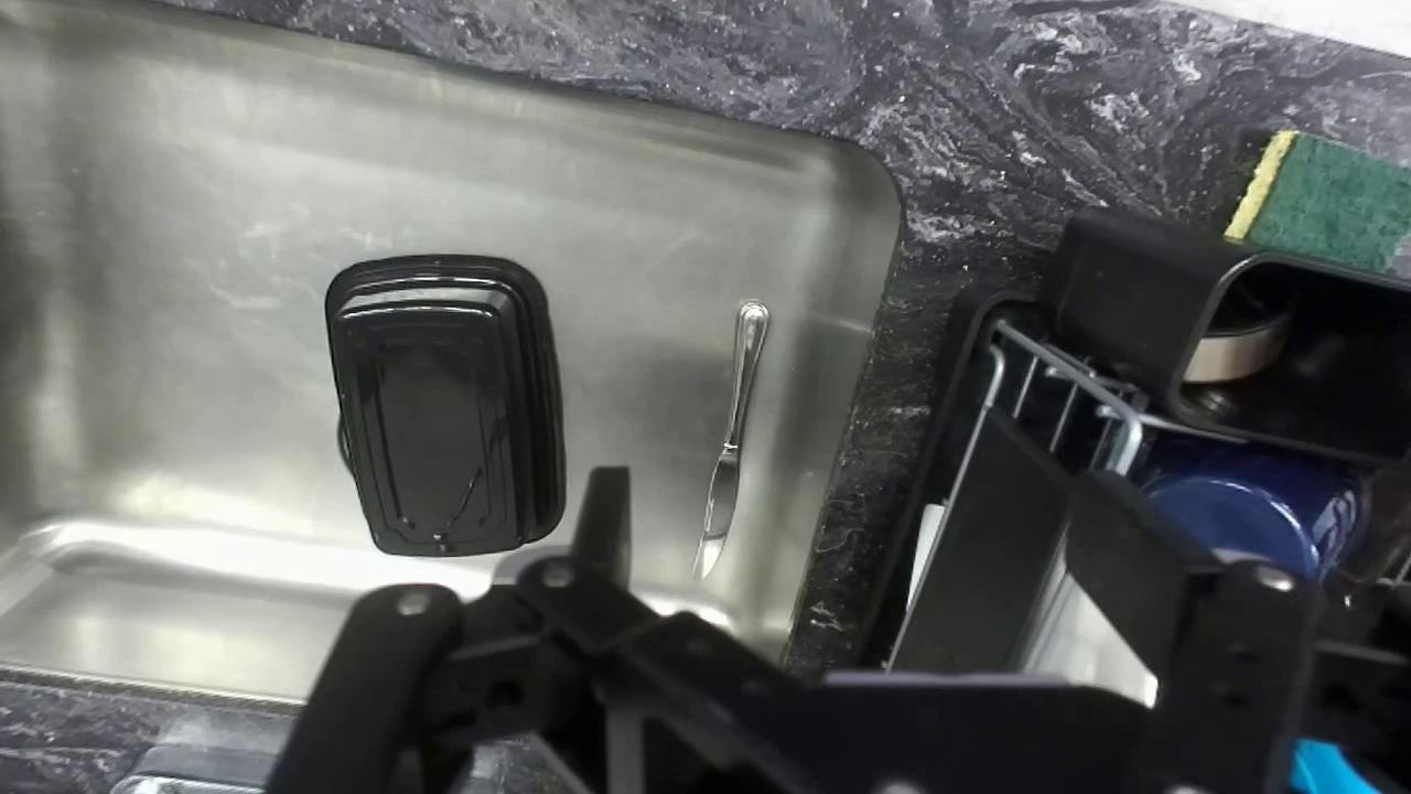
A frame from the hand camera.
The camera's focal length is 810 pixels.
Check whether the black dish @ (440, 408) measures more than 0.07m from side to side. Answer yes or no.
Answer: yes
Given the sponge @ (1333, 204) and the black dish @ (440, 408), return the one closer to the camera.
Answer: sponge
Before I go further, how long is the black dish @ (440, 408)? Measure in m. Just the number.
Answer: 0.220
Which has the larger depth value, the rack @ (1080, 377) or the sink @ (639, 208)?
Answer: sink
